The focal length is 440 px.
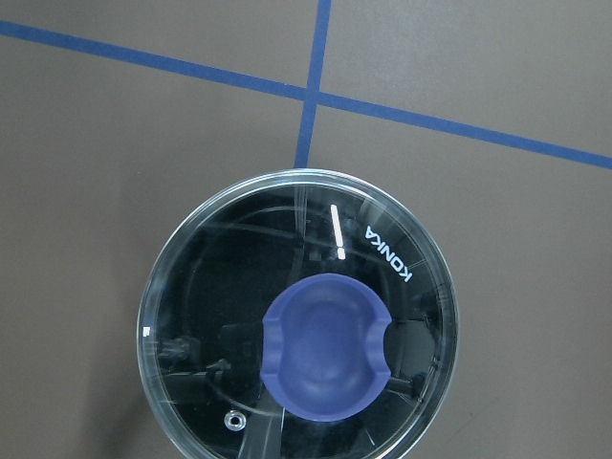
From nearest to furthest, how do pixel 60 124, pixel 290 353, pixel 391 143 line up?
1. pixel 290 353
2. pixel 60 124
3. pixel 391 143

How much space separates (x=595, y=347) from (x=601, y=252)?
80 millimetres

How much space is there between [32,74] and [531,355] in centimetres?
42.9

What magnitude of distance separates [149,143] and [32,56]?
9.8cm

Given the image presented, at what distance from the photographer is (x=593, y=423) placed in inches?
14.41

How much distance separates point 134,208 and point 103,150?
4.6 cm

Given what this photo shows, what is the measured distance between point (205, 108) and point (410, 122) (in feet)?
0.520

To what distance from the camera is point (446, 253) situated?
0.351 metres

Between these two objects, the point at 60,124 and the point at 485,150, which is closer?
the point at 60,124

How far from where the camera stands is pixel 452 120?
1.170 feet

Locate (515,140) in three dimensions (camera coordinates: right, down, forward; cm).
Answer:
(17.3, -7.5, 36.6)

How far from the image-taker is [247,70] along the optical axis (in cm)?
33.0

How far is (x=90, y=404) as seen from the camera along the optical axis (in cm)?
30.1

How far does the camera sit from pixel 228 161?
32.4 centimetres

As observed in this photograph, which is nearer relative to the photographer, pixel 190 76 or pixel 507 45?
pixel 190 76

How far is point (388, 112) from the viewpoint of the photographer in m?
0.348

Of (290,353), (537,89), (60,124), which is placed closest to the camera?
(290,353)

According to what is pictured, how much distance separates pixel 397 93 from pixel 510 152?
0.106 meters

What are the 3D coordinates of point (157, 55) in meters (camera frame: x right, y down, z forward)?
(-0.107, -0.126, 0.319)

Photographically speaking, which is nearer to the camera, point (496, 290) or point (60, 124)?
point (60, 124)

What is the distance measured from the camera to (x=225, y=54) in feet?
1.075

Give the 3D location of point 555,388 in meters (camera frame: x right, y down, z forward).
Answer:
(0.203, 0.129, 0.362)

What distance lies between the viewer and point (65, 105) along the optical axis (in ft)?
1.007
